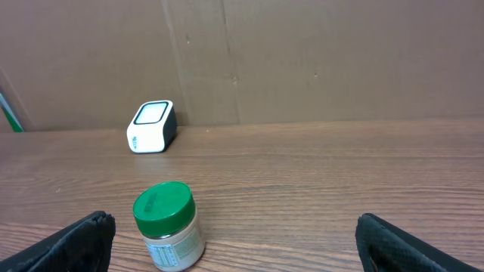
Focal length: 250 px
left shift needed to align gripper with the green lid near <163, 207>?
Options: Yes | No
Yes
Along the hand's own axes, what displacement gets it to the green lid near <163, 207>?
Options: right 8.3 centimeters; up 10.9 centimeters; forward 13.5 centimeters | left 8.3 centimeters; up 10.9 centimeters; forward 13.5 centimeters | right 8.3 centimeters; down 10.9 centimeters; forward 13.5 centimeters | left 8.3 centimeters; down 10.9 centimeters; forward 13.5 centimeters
left 8.3 centimeters; down 10.9 centimeters; forward 13.5 centimeters
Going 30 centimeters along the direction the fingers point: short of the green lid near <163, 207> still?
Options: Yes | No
No
